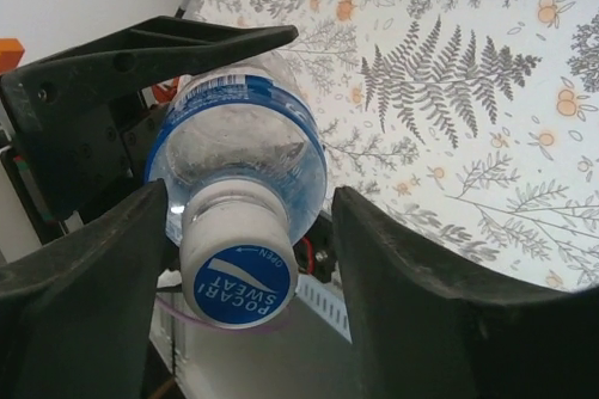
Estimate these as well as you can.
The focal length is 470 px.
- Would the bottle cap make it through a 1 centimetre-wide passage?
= no
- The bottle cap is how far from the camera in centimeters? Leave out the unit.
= 11.4
